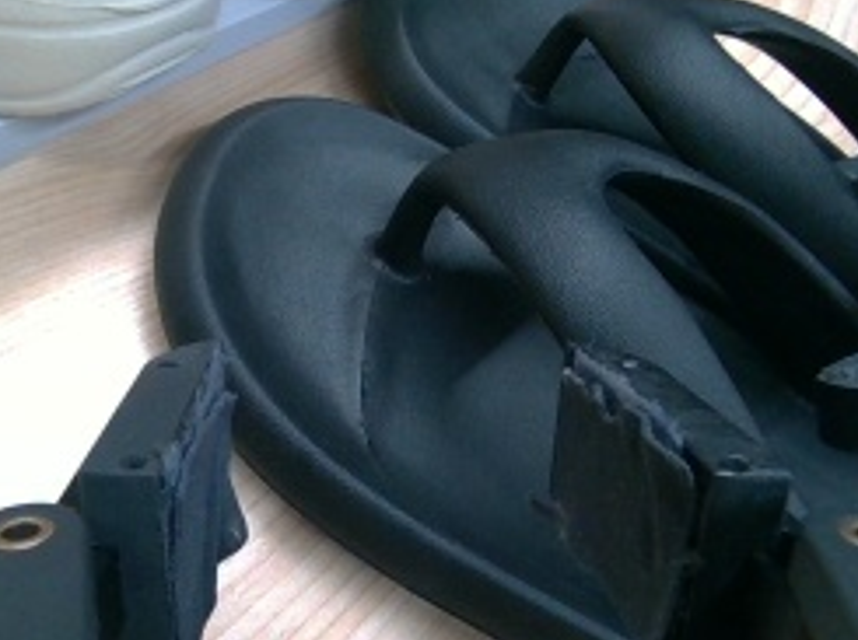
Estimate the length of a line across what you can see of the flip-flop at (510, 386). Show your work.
Real span ≈ 11.4 cm
Edges: (406, 582), (638, 147)
Span in the image = √((638 − 406)² + (582 − 147)²) = 493 px
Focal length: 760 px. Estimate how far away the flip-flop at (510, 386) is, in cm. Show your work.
Depth = focal length × real span ÷ span in the image = 760 × 11.4 ÷ 493 = 17.6 cm
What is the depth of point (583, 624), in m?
0.156
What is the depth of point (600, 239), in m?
0.152
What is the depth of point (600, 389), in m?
0.094
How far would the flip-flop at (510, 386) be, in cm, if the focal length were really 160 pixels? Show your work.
Depth = focal length × real span ÷ span in the image = 160 × 11.4 ÷ 493 = 3.7 cm
